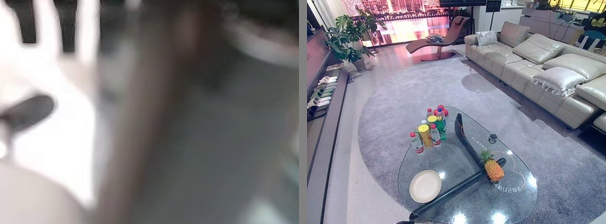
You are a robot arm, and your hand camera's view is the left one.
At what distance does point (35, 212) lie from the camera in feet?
0.506

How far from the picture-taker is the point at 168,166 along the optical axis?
0.064 meters

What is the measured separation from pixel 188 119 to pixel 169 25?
17 millimetres

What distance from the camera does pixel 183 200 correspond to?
2.63 inches

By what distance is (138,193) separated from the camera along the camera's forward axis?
0.238ft

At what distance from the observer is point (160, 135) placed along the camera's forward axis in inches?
2.44

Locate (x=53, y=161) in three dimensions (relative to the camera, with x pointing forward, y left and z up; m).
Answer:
(0.539, 0.165, -0.085)

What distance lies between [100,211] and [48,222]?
0.072 metres

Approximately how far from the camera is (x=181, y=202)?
0.067 meters

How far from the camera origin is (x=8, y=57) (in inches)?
20.33

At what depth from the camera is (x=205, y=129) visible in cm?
5.5

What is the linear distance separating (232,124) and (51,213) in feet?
0.410

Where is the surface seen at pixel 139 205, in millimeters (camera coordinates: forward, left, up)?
(73, 3, -20)

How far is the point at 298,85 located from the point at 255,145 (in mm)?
12

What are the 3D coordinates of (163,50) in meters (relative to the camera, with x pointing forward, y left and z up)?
(0.057, -0.002, 0.011)

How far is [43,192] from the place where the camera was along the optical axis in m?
0.173

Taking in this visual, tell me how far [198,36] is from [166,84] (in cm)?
1.1
